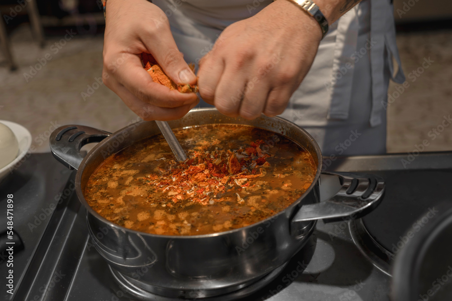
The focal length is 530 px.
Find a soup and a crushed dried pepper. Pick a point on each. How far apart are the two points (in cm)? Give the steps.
Soup: at (201, 180), depth ≈ 58.1 cm
Crushed dried pepper: at (163, 76), depth ≈ 57.3 cm
Gap across the image ≈ 12.1 cm
Depth gap = 58.1 - 57.3 = 0.8 cm
Straight-line distance = √(gap across the image² + depth gap²) = √(12.1² + 0.8²) = 12.1 cm
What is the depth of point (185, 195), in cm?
56.0
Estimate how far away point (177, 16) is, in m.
0.747
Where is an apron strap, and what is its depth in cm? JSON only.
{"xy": [343, 65], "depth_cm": 73.4}
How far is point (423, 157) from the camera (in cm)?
64.1
